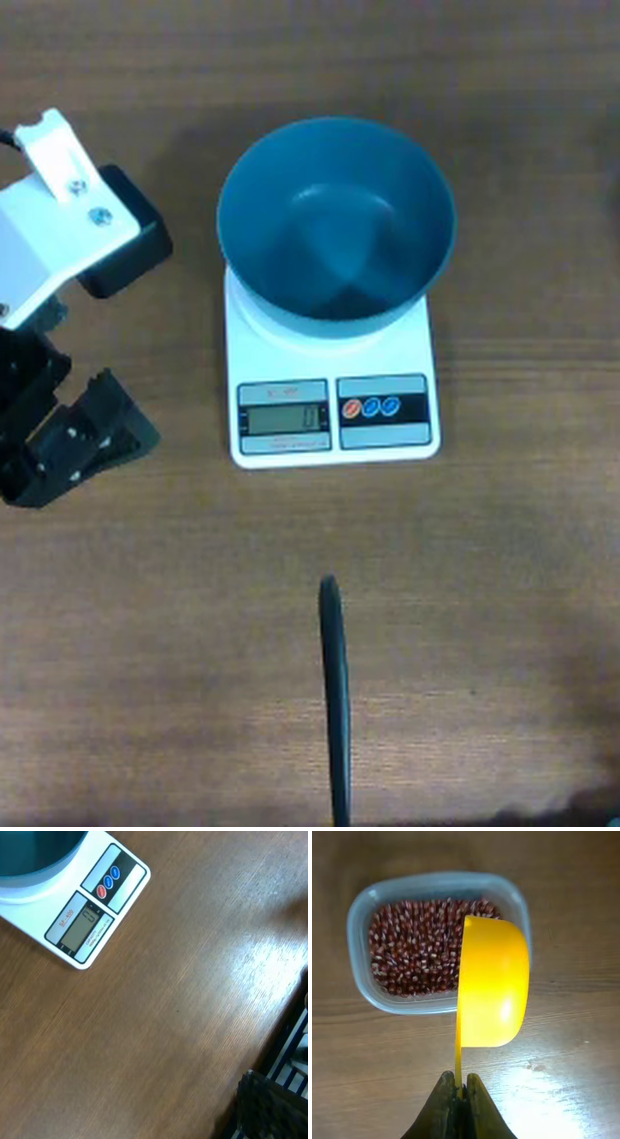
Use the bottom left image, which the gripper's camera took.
Using the gripper's own axes, the move from the fingertips to the bowl at 2,851 is 119 mm to the left, 71 mm up and 256 mm forward.
The scale at 83,916 sits 257 mm from the gripper's fingertips.
